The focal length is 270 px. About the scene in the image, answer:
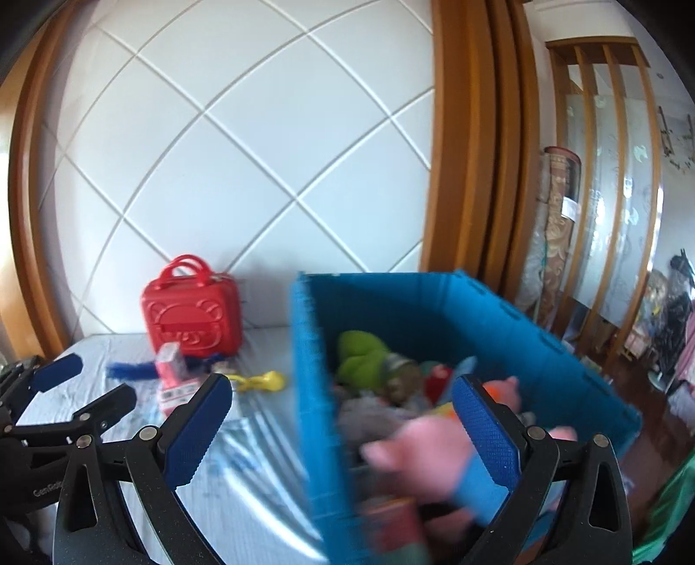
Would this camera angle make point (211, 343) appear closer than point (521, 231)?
Yes

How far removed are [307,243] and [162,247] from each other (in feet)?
1.57

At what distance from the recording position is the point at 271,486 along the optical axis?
1.191 feet

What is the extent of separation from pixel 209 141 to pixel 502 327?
0.89 m

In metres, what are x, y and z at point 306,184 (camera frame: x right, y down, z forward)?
(-0.106, -0.327, 0.770)

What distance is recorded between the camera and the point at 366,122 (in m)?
0.73

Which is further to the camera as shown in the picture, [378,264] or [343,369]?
[378,264]

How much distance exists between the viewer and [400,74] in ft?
2.19

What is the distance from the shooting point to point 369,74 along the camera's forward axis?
65.4cm

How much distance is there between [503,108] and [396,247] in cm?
67.3

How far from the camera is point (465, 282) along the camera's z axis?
581 mm

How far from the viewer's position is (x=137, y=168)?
58.4 centimetres

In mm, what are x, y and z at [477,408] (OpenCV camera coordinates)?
(50, 43, 84)

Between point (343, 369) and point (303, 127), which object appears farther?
point (303, 127)

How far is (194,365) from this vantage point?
0.65m

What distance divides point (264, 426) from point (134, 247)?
680 millimetres

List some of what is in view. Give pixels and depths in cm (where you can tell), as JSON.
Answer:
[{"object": "dark wooden floor", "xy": [669, 417]}, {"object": "rolled rug", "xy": [560, 226], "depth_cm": 88.3}, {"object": "slatted wooden screen", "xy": [608, 182]}]

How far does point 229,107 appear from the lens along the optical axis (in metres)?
0.61
